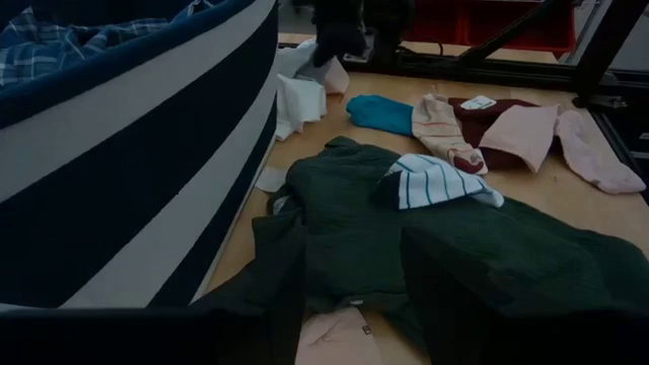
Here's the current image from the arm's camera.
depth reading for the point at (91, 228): 5.9 inches
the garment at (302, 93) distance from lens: 19.3 inches
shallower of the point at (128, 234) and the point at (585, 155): the point at (128, 234)
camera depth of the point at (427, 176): 13.2 inches
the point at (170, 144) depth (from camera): 7.3 inches
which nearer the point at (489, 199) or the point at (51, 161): the point at (51, 161)
